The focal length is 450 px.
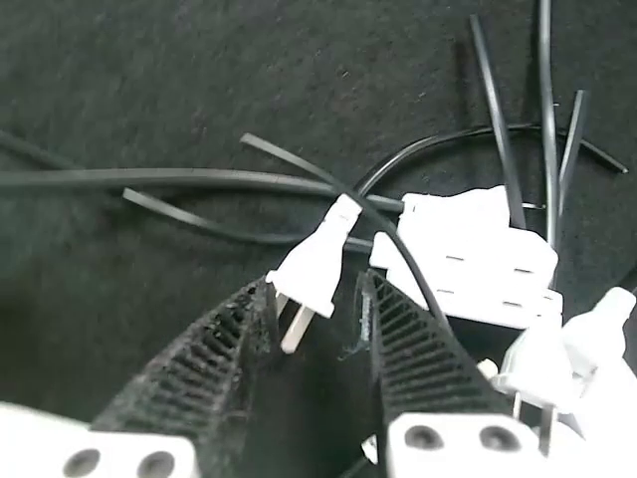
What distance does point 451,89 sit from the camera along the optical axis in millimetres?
175

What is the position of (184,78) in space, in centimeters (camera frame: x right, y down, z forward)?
(-4.5, -5.4, 16.0)

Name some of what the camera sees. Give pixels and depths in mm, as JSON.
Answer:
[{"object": "outlet block", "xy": [478, 261], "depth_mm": 152}]

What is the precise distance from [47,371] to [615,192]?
221 mm

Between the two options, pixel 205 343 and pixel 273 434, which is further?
pixel 273 434

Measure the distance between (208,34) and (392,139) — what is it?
0.077 m

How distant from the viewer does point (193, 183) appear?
15.8cm

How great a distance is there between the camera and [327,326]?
16.2 centimetres

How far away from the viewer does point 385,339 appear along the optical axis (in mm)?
103

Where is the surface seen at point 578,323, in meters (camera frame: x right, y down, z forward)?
(0.099, 0.034, 0.169)

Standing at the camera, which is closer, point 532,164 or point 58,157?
point 58,157

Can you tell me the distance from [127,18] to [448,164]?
0.416 ft

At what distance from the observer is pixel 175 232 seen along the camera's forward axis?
156mm

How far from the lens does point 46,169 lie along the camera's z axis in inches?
5.97

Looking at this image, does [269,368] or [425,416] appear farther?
[269,368]

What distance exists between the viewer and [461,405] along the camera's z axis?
8.4 centimetres

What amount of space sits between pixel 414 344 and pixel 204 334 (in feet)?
0.157

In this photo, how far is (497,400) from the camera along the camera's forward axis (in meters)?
0.084
